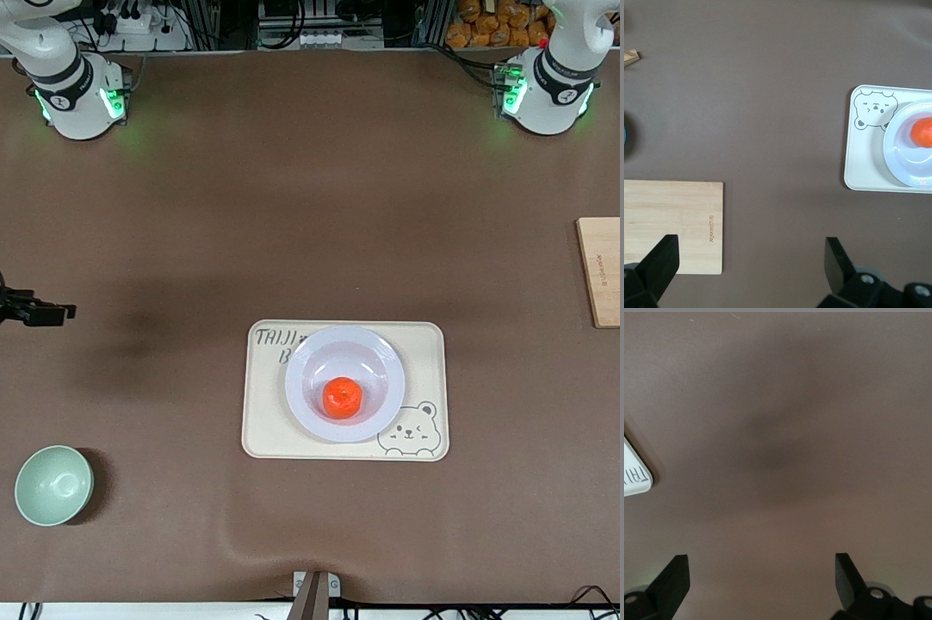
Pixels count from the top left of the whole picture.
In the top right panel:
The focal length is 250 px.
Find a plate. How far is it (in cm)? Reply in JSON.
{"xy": [910, 163], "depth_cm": 64.3}
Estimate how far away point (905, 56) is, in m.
0.625
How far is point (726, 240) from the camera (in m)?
0.637
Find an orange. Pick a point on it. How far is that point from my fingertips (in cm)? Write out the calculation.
Where the fingertips would meet: at (752, 250), depth: about 16.4 cm
Orange: at (928, 133), depth: about 58.0 cm
Forward = object depth - fingertip depth = 58.0 - 16.4 = 41.6 cm
Right of the fingertips: about 38.8 cm
Down from the fingertips: about -11.8 cm
Distance = sqrt(forward^2 + right^2 + down^2) = sqrt(41.6^2 + 38.8^2 + (-11.8)^2) = 58.1 cm
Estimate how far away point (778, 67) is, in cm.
61.1
